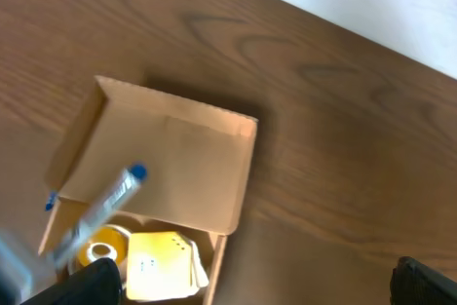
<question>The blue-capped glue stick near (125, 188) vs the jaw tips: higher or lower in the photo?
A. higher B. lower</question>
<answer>A.</answer>
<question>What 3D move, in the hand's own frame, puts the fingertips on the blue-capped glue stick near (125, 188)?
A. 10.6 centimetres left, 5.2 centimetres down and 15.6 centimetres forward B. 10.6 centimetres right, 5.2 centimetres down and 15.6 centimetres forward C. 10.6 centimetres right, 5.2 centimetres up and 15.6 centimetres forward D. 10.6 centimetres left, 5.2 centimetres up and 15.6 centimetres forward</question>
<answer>A.</answer>
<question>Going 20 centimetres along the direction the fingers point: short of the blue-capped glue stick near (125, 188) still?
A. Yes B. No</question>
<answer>B.</answer>
